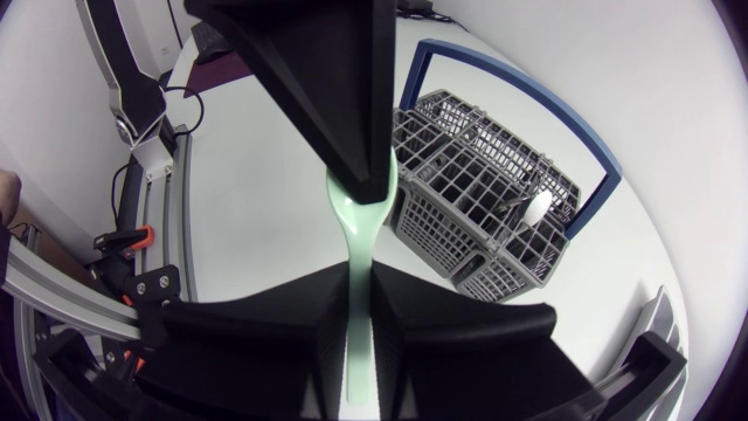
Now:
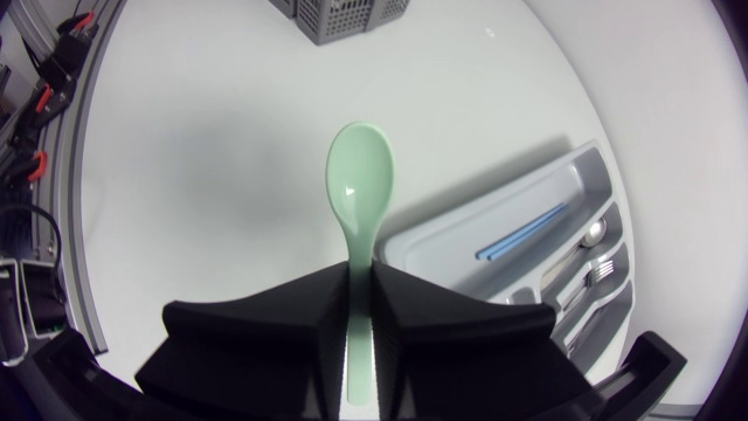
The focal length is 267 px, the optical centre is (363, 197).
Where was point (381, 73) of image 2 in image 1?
hidden
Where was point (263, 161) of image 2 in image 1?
out of view
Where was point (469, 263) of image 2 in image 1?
out of view
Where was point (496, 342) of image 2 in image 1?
on the gripper
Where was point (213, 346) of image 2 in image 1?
on the gripper
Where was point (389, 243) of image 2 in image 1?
out of view
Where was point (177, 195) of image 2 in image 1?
out of view
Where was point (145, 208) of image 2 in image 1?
out of view
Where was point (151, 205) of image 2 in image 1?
out of view
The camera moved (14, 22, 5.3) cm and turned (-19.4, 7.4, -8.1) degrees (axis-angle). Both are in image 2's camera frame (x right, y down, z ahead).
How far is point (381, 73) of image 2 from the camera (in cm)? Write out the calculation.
Match in image 1: hidden, so can't triangulate
Estimated depth ≈ 27.4 cm
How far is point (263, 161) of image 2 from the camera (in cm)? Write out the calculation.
Match in image 1: out of view, so can't triangulate
Estimated depth ≈ 22.4 cm
